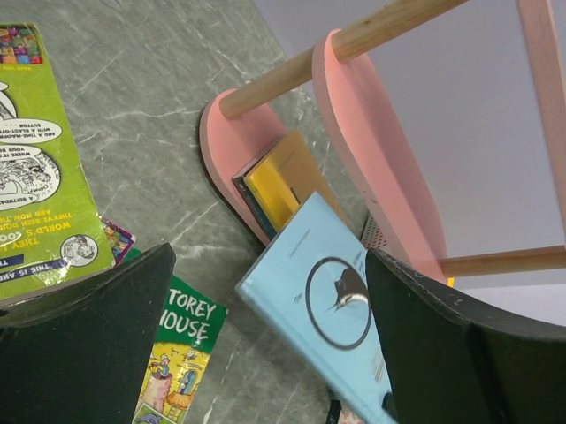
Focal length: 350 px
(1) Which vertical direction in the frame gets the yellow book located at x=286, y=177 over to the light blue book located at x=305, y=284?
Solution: down
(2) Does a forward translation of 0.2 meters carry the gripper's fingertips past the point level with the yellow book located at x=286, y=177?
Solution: No.
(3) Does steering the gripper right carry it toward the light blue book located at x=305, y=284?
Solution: Yes.
